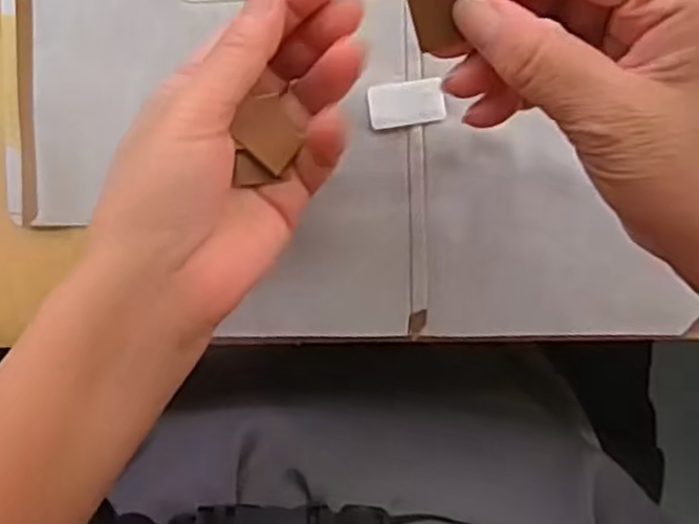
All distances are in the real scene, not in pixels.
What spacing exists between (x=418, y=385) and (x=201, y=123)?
0.869 feet

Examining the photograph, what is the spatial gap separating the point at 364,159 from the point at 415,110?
0.031m

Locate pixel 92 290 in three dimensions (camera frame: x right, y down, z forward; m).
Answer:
(-0.088, 0.010, 0.241)

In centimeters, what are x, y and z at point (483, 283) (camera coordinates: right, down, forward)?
(5.7, 0.8, 36.1)

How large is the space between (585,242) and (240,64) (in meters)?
0.182

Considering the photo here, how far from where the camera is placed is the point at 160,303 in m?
0.251

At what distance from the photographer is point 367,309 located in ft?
1.162

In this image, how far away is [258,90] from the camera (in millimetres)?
295

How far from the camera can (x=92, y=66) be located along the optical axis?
0.329 meters

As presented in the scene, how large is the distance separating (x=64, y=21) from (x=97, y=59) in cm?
2.4

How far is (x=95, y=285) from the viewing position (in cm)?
24.1

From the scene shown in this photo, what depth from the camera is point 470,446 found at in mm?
377

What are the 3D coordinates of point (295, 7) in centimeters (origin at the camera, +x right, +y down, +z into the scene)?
(-2.2, -9.5, 27.4)

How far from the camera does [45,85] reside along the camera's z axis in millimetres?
329

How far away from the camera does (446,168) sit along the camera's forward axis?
348 millimetres

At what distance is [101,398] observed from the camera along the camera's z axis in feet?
0.821
